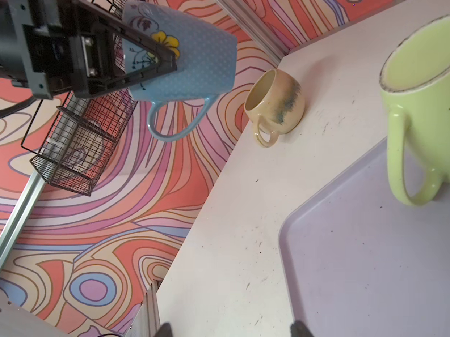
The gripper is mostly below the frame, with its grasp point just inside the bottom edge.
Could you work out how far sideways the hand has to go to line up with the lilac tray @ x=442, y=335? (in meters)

0.16 m to the right

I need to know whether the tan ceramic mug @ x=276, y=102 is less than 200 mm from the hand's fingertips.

No

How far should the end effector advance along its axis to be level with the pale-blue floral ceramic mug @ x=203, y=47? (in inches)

8 in

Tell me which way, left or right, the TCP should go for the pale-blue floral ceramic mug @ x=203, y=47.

Left

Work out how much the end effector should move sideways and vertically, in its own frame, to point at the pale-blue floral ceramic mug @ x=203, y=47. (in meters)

0.02 m to the left, 0.10 m up

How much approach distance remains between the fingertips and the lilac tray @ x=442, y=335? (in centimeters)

5 cm

